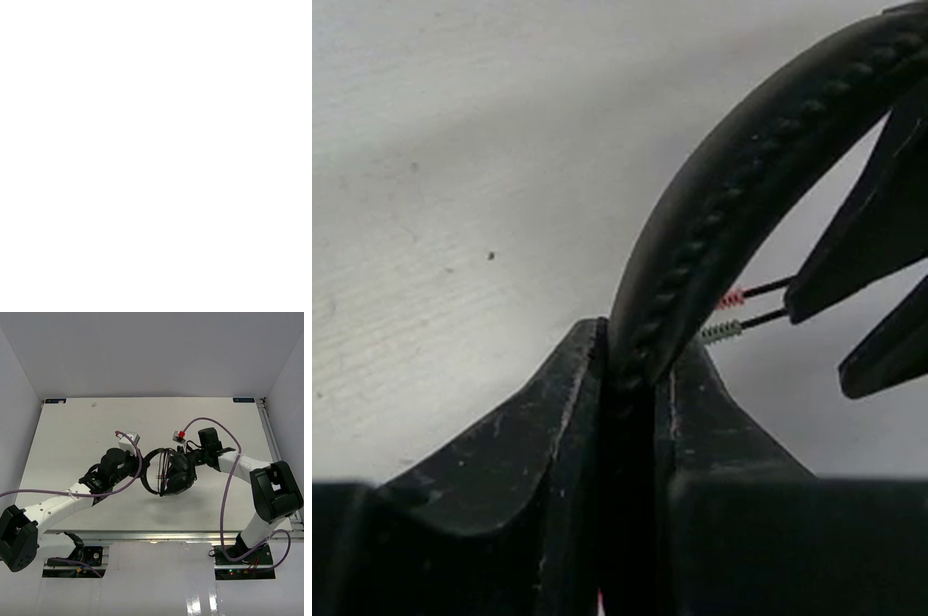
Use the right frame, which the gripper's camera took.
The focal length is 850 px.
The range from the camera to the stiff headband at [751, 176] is 11 centimeters.
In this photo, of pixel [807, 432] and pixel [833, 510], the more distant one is pixel [807, 432].
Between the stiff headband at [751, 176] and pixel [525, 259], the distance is 20 centimeters.
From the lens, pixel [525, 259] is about 30 centimeters away.
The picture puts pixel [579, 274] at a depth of 31 centimeters.
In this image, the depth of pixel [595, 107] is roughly 32 centimeters.
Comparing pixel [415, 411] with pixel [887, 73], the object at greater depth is pixel [415, 411].
